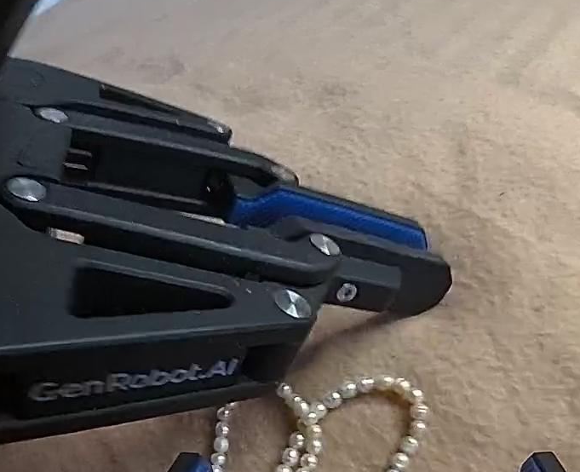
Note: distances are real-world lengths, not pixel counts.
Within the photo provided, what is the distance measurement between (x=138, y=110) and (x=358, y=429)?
0.104 metres

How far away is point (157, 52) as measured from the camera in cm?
30.0

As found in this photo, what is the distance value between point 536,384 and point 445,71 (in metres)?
0.145

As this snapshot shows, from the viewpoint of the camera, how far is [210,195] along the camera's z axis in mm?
138

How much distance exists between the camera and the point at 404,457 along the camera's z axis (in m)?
0.116

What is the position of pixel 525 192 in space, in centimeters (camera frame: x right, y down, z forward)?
(7.6, -1.6, 15.9)

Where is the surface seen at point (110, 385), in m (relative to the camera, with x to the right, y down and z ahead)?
(-0.026, 0.020, 0.069)

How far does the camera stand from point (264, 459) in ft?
0.420

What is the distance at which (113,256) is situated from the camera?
79 mm

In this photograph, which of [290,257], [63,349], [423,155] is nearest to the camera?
[63,349]

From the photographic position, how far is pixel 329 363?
140 millimetres

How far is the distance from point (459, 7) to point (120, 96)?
19.1cm

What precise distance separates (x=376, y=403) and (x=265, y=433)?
3.1cm

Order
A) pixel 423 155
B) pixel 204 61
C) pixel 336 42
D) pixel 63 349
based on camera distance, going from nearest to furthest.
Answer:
pixel 63 349, pixel 423 155, pixel 336 42, pixel 204 61

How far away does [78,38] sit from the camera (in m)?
0.367

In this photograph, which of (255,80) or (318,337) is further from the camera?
(255,80)

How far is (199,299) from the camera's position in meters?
0.084

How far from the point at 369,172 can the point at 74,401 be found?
13.8 centimetres

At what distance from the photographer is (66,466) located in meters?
0.144

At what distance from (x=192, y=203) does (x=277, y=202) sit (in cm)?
2.4

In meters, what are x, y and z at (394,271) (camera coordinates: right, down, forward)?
(0.026, 0.009, 0.128)

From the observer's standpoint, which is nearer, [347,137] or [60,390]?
[60,390]
